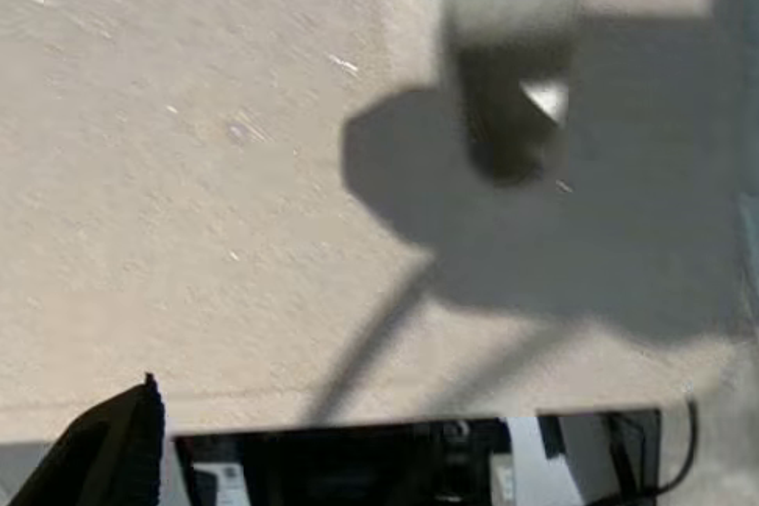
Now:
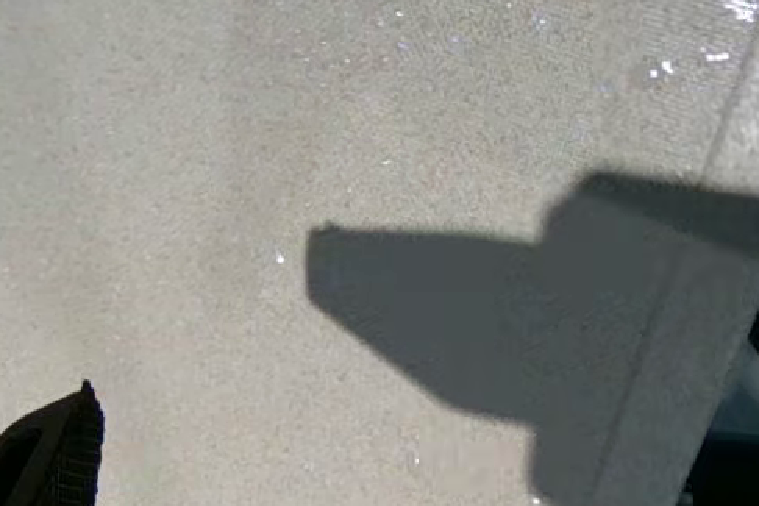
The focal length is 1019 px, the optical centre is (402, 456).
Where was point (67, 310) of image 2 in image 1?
out of view
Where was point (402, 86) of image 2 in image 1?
out of view
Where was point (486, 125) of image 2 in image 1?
out of view
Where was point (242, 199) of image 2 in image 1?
out of view
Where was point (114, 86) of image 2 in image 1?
out of view
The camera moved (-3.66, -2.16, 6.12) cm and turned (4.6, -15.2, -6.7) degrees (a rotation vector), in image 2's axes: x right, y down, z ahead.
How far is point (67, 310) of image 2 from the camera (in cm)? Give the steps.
Same point in image 1: out of view, so can't triangulate
Depth ≈ 17.1 cm
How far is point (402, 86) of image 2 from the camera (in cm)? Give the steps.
Same point in image 1: out of view, so can't triangulate
Depth ≈ 13.3 cm
